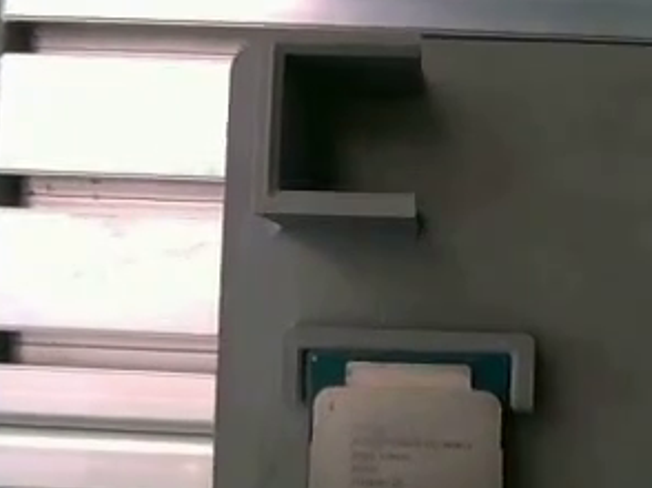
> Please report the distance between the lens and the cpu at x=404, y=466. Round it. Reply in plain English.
The cpu at x=404, y=466 sits about 20 centimetres away.
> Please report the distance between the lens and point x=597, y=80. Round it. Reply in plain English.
Point x=597, y=80 sits about 21 centimetres away.
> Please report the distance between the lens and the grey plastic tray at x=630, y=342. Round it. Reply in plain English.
The grey plastic tray at x=630, y=342 sits about 21 centimetres away.
